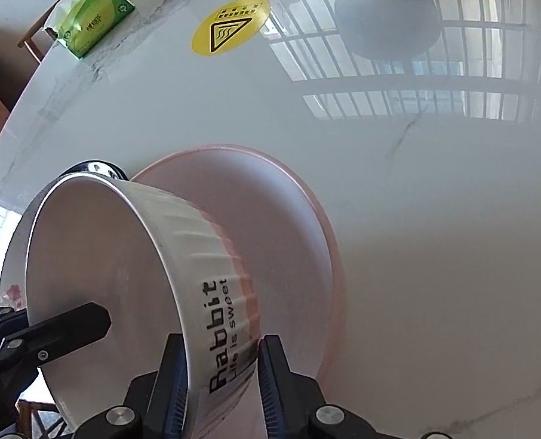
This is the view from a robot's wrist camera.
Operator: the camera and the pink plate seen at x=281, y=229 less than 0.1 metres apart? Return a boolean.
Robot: false
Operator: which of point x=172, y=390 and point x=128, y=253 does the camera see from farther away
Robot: point x=128, y=253
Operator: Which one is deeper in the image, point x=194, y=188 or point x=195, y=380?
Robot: point x=194, y=188
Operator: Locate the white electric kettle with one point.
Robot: can't see any white electric kettle
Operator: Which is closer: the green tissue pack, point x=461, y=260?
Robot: point x=461, y=260
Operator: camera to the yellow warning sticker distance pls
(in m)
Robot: 0.355
